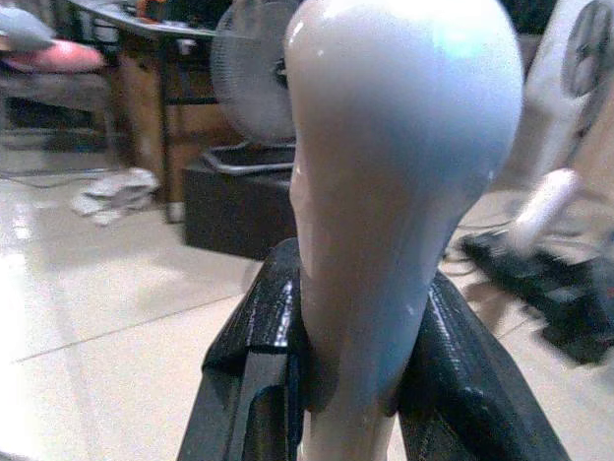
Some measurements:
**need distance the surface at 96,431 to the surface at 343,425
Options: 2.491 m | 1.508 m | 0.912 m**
0.912 m

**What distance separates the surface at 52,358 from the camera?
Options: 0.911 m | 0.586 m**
0.911 m

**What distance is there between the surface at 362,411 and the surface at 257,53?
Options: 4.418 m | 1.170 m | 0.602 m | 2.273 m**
1.170 m

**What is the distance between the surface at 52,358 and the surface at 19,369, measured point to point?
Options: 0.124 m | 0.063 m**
0.063 m

